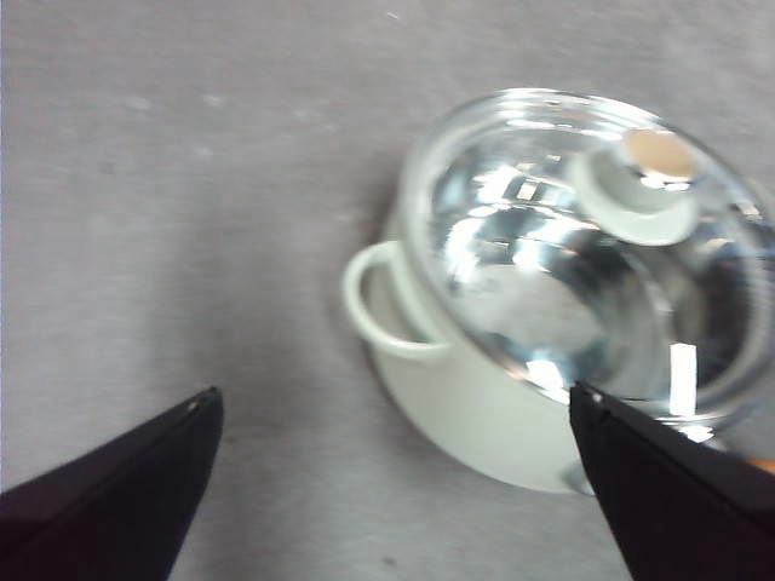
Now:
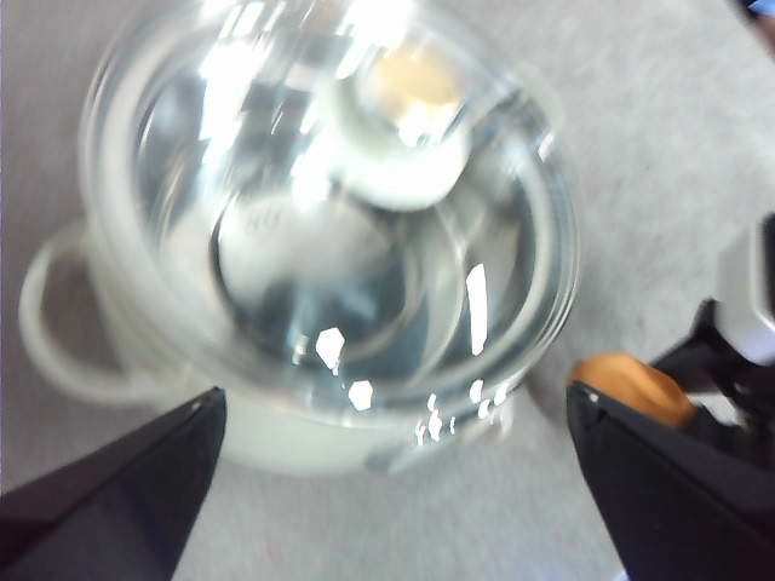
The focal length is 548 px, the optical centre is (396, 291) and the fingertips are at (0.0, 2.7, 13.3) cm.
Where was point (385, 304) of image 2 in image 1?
[587, 361]
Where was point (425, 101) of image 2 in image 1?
[668, 165]
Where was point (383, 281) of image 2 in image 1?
[586, 343]
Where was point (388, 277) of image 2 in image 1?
[591, 341]
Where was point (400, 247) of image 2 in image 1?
[605, 317]
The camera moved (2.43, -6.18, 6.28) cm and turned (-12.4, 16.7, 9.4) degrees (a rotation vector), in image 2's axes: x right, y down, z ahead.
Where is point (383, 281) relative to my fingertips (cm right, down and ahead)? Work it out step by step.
Match in image 1: (586, 343)
Lens distortion: small
Without the rotation = (586, 343) rotated by (12.4, -16.7, -9.4) degrees = (416, 206)
Disparity in y = 206 - 281 = -75 px
Pixels from centre = 206 - 291 = -85 px
Depth = (focal length * move down - pixels from centre * move ahead) / disparity = (548 * (-6.18) - (-85) * 6.28) / (-75) = (-3386.64 - (-533.8)) / (-75) = -2852.84 / (-75) = 38.0 cm
Right of the camera = (x - centre x) * depth / focal length = (383 - 396) * 38.0 / 548 = -0.9 cm
Down from the camera = (y - centre y) * depth / focal length = (281 - 291) * 38.0 / 548 = -0.7 cm
From the fingertips = (right, down, depth) - fingertips = (-0.9, -0.7, 38.0) - (0.0, 2.7, 13.3) = (-0.9, -3.4, 24.7) cm
Would closing now pinch that exact spot? no
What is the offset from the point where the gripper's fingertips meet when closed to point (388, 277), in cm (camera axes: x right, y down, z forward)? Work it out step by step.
Match in image 1: (591, 341)
Lens distortion: small
Without the rotation = (591, 341) rotated by (12.4, -16.7, -9.4) degrees = (420, 204)
Disparity in y = 204 - 277 = -73 px
Pixels from centre = 204 - 291 = -87 px
Depth = (focal length * move down - pixels from centre * move ahead) / disparity = (548 * (-6.18) - (-87) * 6.28) / (-73) = (-3386.64 - (-546.36)) / (-73) = -2840.28 / (-73) = 38.9 cm
Right of the camera = (x - centre x) * depth / focal length = (388 - 396) * 38.9 / 548 = -0.6 cm
Down from the camera = (y - centre y) * depth / focal length = (277 - 291) * 38.9 / 548 = -1.0 cm
From the fingertips = (right, down, depth) - fingertips = (-0.6, -1.0, 38.9) - (0.0, 2.7, 13.3) = (-0.6, -3.7, 25.6) cm
Would closing now pinch that exact spot? no
